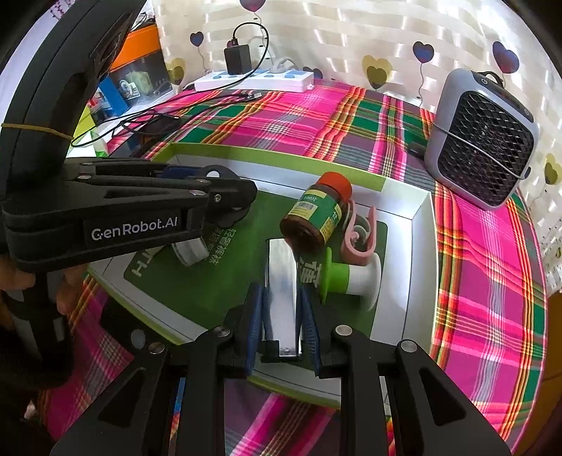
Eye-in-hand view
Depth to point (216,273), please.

Approximately 5.6 in.

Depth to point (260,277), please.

Approximately 5.5 in.

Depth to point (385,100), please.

Approximately 12.1 in.

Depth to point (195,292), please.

Approximately 5.3 in.

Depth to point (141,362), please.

Approximately 2.1 in.

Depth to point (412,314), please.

Approximately 4.3 in.

